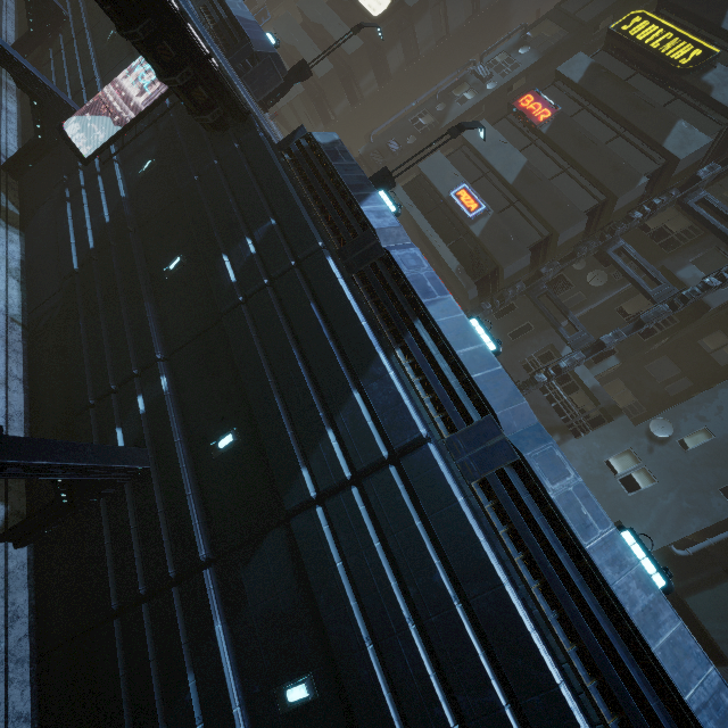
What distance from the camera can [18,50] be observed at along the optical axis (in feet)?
75.0

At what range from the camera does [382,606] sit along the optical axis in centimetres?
689

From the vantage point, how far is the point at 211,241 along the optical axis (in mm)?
11695

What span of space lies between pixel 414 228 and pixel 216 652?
71.0 ft

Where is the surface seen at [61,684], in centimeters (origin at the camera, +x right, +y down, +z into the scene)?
(-754, 800, 909)

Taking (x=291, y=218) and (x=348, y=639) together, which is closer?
(x=348, y=639)

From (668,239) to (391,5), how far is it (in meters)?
28.5

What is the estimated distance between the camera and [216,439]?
9.60 m

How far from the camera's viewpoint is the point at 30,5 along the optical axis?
21625 mm

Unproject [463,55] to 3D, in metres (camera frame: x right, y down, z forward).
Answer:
(9.39, -29.14, 34.34)

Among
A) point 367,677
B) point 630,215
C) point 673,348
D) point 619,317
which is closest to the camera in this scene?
point 367,677

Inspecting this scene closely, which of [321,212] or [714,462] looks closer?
[321,212]

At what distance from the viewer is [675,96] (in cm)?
1798

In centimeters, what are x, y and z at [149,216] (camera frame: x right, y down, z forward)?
(-805, -553, 1367)

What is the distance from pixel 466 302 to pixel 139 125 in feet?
57.9

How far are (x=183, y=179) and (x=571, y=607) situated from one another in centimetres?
1644

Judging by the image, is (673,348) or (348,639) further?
(673,348)

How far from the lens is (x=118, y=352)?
11.7m

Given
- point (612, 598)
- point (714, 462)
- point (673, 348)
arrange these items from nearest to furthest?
point (612, 598) < point (714, 462) < point (673, 348)

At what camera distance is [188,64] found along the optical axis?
11.4 meters

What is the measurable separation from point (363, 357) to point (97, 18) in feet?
93.9

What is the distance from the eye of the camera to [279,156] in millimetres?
12398

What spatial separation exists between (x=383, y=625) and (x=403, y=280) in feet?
24.5
